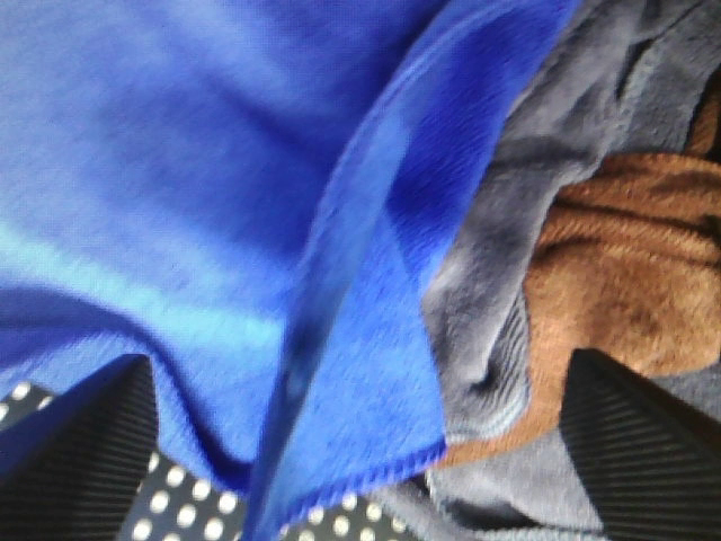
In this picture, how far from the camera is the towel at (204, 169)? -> ~16 cm
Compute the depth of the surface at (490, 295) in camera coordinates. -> ~16 cm
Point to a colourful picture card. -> I'd need a view that shows the colourful picture card, and this one doesn't.
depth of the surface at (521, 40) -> ~14 cm
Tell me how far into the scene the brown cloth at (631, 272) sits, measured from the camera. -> ~15 cm
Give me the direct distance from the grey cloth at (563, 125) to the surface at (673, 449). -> ~9 cm
